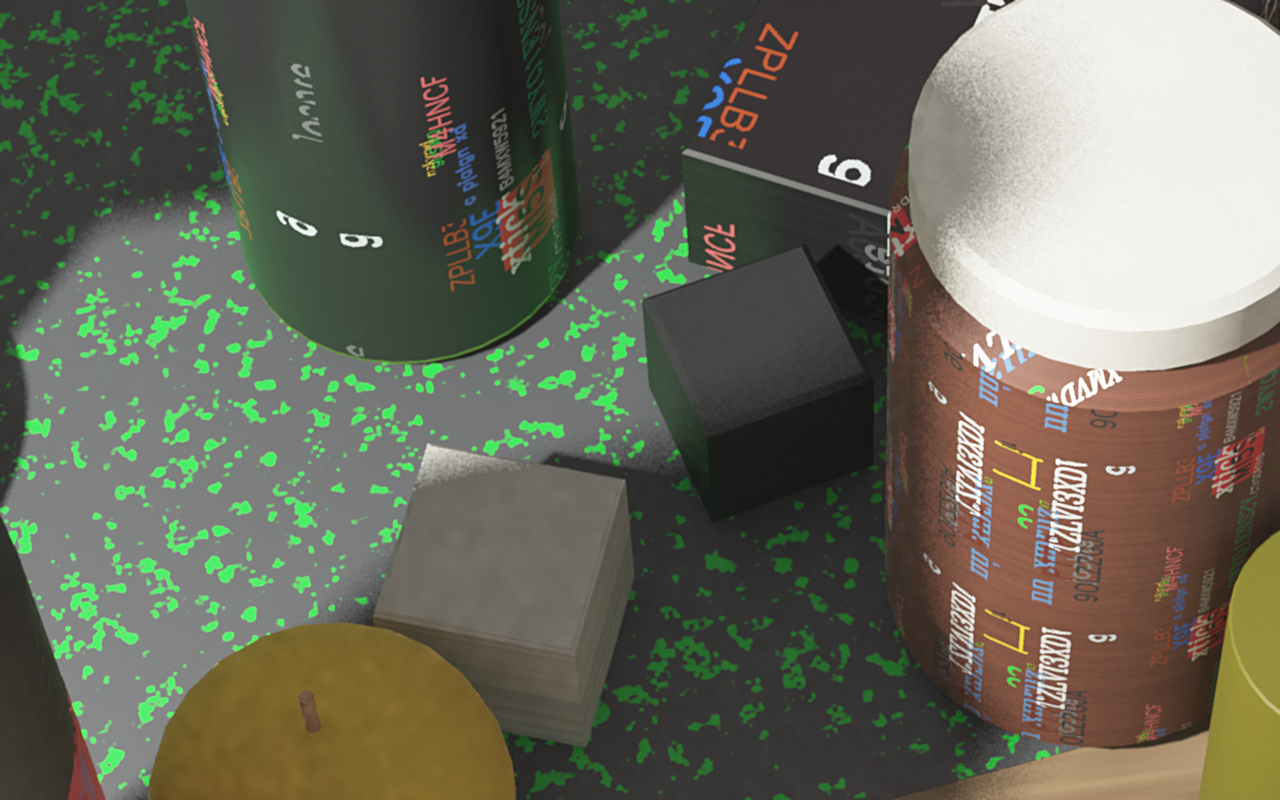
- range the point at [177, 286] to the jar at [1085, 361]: 232 millimetres
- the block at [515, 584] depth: 687 millimetres
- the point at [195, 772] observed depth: 652 millimetres
